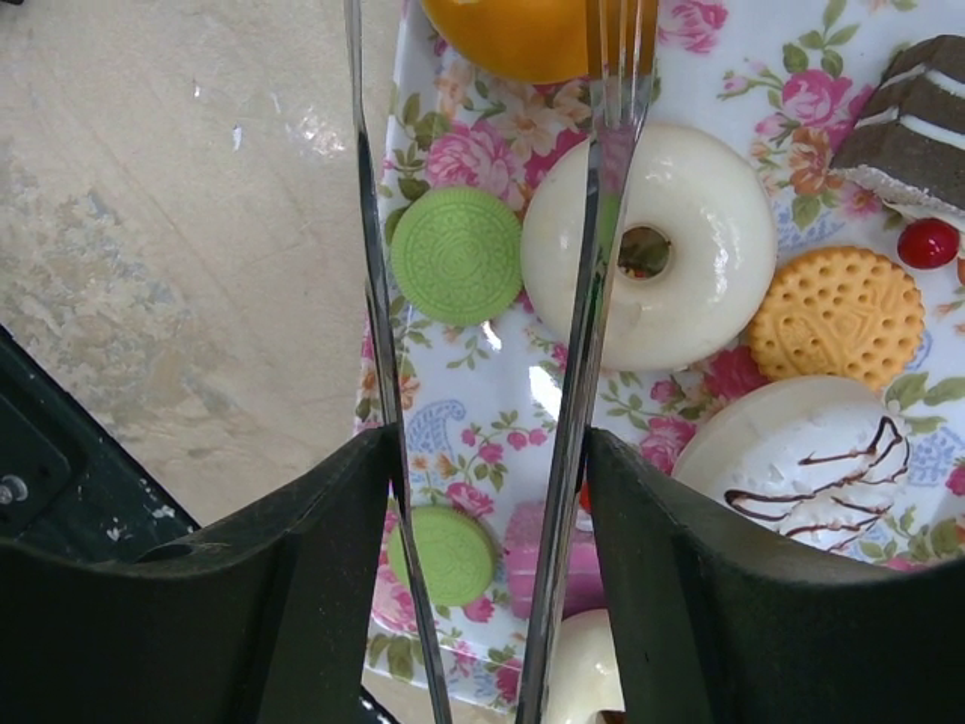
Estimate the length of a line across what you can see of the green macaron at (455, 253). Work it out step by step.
True size: about 4.4 cm
Endpoints: (454, 187), (458, 324)
Size in the image = sqrt((458 - 454)^2 + (324 - 187)^2) = 137 px
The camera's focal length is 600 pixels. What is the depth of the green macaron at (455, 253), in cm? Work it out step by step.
Distance from the camera = focal length * true size / size in the image = 600 * 4.4 / 137 = 19.3 cm
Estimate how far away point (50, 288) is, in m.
0.241
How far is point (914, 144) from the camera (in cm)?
14.4
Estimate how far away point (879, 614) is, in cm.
4.2
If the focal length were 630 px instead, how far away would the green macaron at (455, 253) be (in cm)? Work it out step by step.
Distance from the camera = focal length * true size / size in the image = 630 * 4.4 / 137 = 20.2 cm
